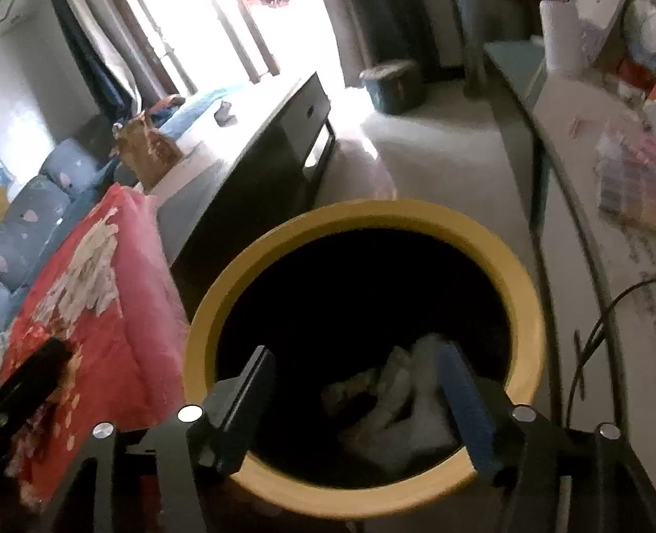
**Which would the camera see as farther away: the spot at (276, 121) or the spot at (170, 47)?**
the spot at (170, 47)

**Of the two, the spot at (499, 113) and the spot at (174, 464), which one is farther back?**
the spot at (499, 113)

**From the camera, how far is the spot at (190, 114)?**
1.626 m

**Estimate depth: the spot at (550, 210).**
0.444 m

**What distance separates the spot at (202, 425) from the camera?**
0.070 m

